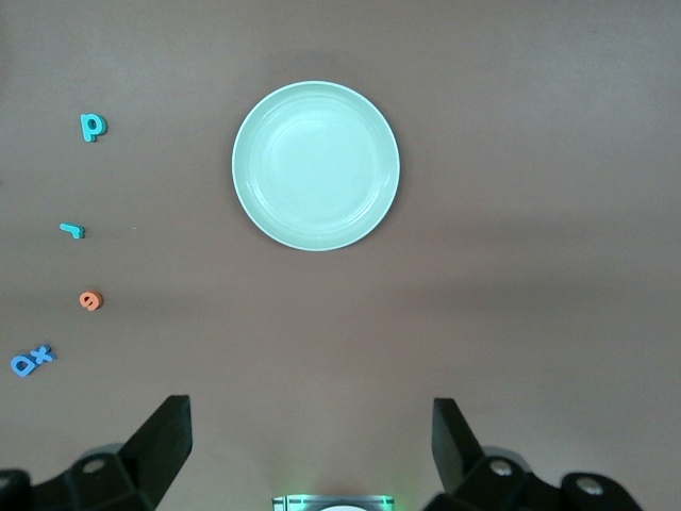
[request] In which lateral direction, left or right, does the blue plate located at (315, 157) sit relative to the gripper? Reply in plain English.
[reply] To line up with the blue plate located at (315, 157), the gripper must shift left.
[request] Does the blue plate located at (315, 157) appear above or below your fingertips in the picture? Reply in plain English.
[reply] In the picture, the blue plate located at (315, 157) is above the fingertips.
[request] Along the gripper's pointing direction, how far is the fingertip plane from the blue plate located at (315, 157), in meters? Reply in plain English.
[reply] Moving straight along its axis, the tool tip reaches the level of the blue plate located at (315, 157) after 0.360 m.
